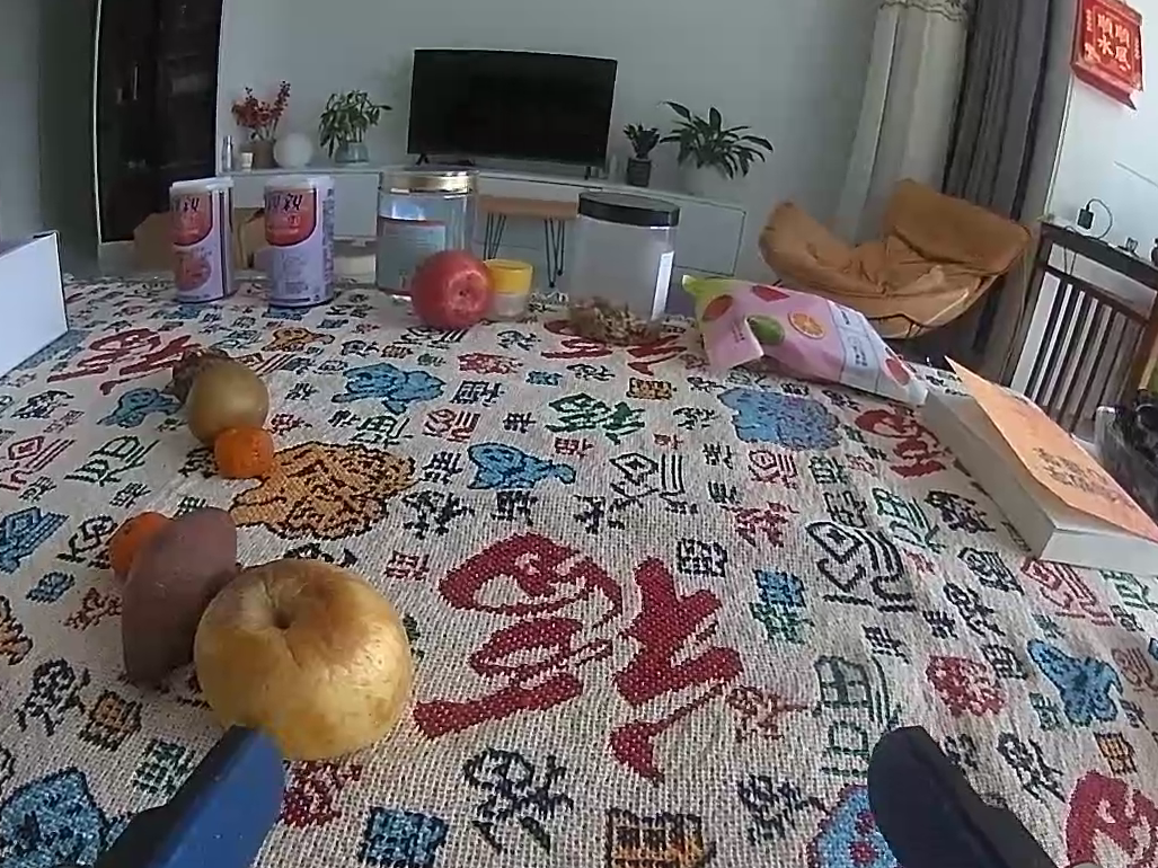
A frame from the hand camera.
Query: Quick one: depth of the red apple located at (x=450, y=288)? (in cm)
Result: 51.1 centimetres
Query: What gripper opening do I need for the red apple located at (x=450, y=288)? (in cm)
Result: 6.4 centimetres
Query: I'd like the distance from the camera to the book. (in cm)
Result: 34.1 centimetres
